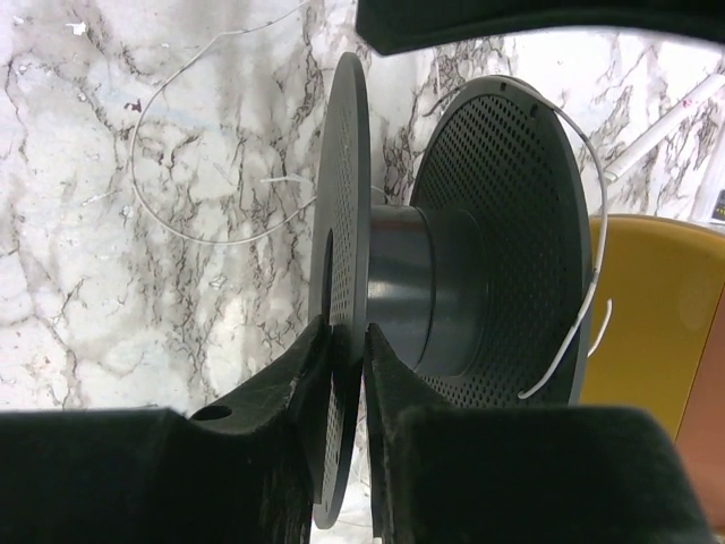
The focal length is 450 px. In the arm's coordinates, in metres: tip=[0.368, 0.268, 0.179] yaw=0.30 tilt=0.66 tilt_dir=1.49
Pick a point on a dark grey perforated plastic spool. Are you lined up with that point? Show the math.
Dark grey perforated plastic spool: pixel (496, 163)
Spot straight below the gripper: (291, 245)
Gap right in the image: about 0.067 m
Gap up in the image: about 0.054 m
Image right, in the arm's axes = (cos(yaw), sin(yaw)) = (cos(0.30), sin(0.30)) = (0.955, 0.296)
Image up, in the arm's axes = (-sin(yaw), cos(yaw)) = (-0.296, 0.955)
Move = gap right * image right + gap up * image up = 0.067 * (0.955, 0.296) + 0.054 * (-0.296, 0.955) = (0.048, 0.071) m
New position = tip + move = (0.368, 0.268) + (0.048, 0.071) = (0.416, 0.339) m
Distance to move = sqrt(0.048^2 + 0.071^2) = 0.086 m
Lined up (within 0.02 m)? 0.086 >= 0.02, so no
